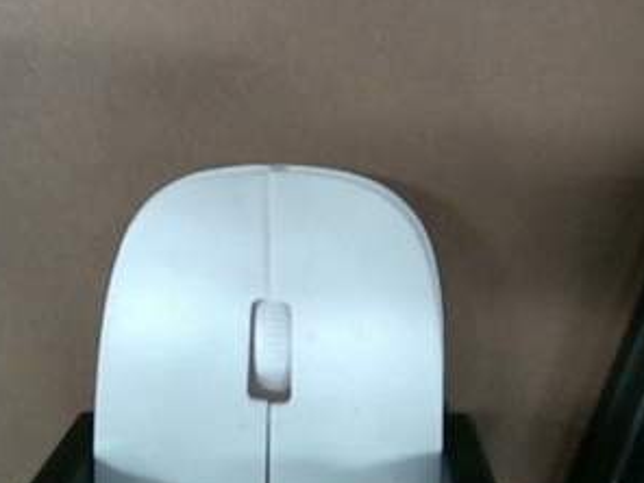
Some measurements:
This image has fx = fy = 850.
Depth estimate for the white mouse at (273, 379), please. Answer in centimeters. Roughly 13.3 cm
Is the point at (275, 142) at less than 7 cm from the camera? No
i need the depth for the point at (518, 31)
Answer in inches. Roughly 5.7 in
